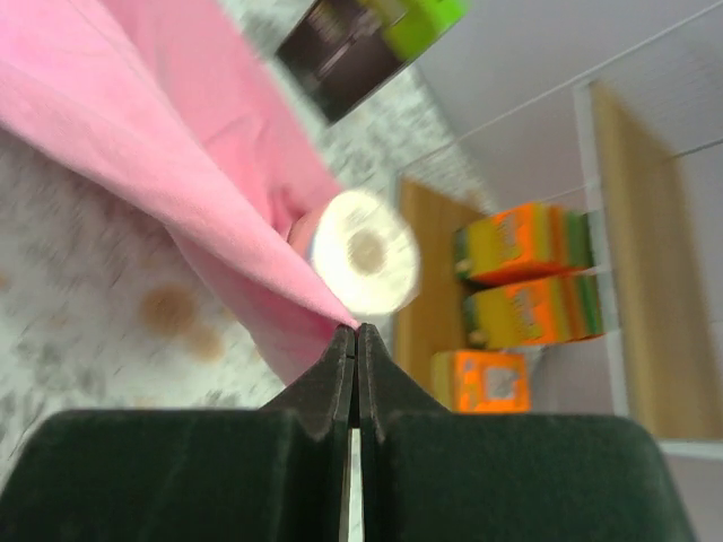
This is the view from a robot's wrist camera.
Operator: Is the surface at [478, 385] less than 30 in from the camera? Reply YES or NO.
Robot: YES
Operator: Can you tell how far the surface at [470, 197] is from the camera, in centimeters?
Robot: 65.0 cm
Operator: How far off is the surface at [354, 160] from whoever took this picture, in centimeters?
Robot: 52.7 cm
